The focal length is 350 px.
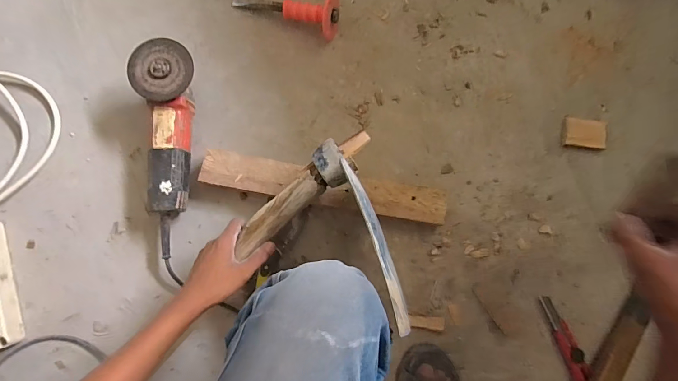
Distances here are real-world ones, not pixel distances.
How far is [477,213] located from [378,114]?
25.2 centimetres

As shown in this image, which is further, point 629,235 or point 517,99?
point 517,99

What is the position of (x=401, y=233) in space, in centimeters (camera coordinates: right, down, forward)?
(11.0, 7.5, 62.7)

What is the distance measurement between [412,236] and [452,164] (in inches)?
5.91

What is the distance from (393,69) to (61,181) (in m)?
0.619

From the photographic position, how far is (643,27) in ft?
2.199

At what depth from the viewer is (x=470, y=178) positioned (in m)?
0.641

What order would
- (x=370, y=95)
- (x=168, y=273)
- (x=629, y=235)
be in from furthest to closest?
(x=370, y=95) > (x=168, y=273) > (x=629, y=235)

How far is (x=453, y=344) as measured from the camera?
61.0cm

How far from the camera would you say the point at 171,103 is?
0.562 meters

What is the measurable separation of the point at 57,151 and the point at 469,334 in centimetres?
78.0

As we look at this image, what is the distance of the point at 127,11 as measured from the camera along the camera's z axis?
655mm

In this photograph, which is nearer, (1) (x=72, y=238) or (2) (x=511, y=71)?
(1) (x=72, y=238)

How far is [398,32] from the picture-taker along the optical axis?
2.194 feet

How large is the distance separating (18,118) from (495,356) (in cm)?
91.1

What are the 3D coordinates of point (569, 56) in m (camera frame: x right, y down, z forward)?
(0.439, -0.255, 0.675)

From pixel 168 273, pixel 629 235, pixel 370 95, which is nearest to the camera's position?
pixel 629 235

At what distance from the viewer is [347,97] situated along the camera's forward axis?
2.124 feet

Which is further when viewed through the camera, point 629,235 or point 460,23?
point 460,23

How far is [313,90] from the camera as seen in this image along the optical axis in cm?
65.0

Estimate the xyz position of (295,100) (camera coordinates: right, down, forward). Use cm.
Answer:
(-7.9, -16.4, 64.7)

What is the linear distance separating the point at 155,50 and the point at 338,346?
1.711ft

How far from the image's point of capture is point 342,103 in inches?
25.42
